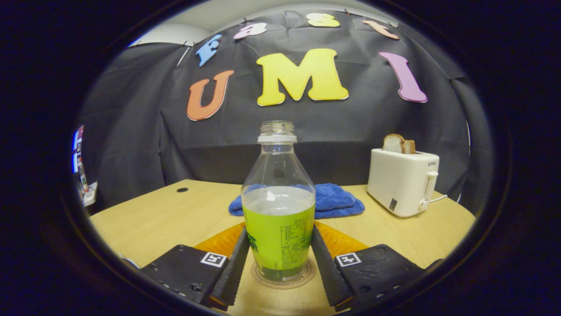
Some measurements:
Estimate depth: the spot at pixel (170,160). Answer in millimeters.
~761 millimeters
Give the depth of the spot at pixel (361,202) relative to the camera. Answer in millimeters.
~316 millimeters
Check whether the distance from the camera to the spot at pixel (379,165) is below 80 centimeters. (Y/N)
Y
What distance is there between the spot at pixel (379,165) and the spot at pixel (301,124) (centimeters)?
~31.3 centimeters
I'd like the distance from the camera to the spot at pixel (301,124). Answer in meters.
~0.497 meters
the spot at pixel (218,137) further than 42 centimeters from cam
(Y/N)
Y
